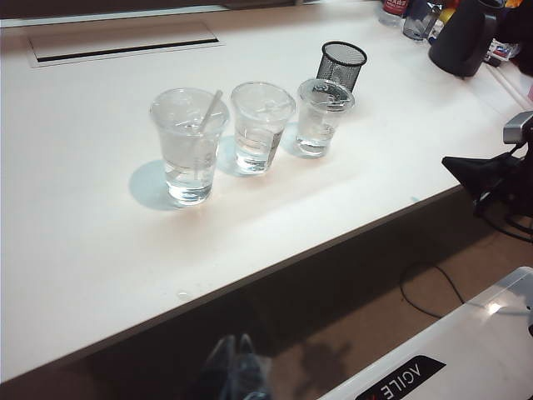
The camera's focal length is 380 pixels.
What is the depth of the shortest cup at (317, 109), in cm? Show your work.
Physical size ≈ 12.5 cm
Edges: (297, 146), (334, 81)
Size in pixels = √((334 − 297)² + (146 − 81)²) = 75 px
Distance from the camera = focal length × physical size / size in pixels = 380 × 12.5 / 75 = 63.3 cm
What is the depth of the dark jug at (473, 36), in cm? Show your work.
Physical size ≈ 11.5 cm
Edges: (447, 23), (489, 44)
Size in pixels = √((489 − 447)² + (44 − 23)²) = 47 px
Distance from the camera = focal length × physical size / size in pixels = 380 × 11.5 / 47 = 93.0 cm
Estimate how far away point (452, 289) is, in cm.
137.7
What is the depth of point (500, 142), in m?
0.837
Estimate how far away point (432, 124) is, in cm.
83.4
